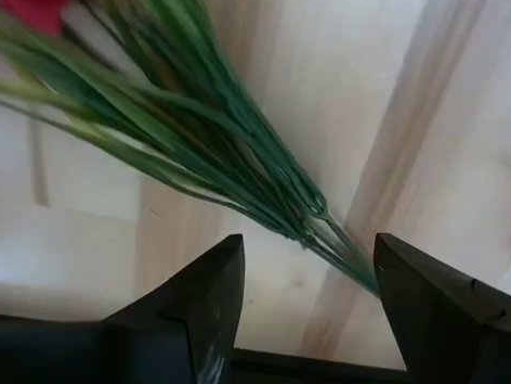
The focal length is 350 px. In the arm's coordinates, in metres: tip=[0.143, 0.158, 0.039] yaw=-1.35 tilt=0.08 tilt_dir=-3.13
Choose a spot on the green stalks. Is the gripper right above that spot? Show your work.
Green stalks: pixel (251, 178)
Spot straight below the gripper: (306, 194)
Offset right in the image ≈ -0.023 m
Offset up in the image ≈ 0.008 m
Image right, in the arm's axes = (cos(yaw), sin(yaw)) = (cos(-1.35), sin(-1.35)) = (0.219, -0.976)
Image up, in the arm's axes = (-sin(yaw), cos(yaw)) = (0.976, 0.219)
Move = offset right × image right + offset up × image up = -0.023 × (0.219, -0.976) + 0.008 × (0.976, 0.219) = (0.003, 0.024) m
New position = tip + move = (0.143, 0.158) + (0.003, 0.024) = (0.146, 0.182) m
Distance to move = √(0.003² + 0.024²) = 0.024 m
Lined up (within 0.02 m)? 0.024 ≥ 0.02, so no
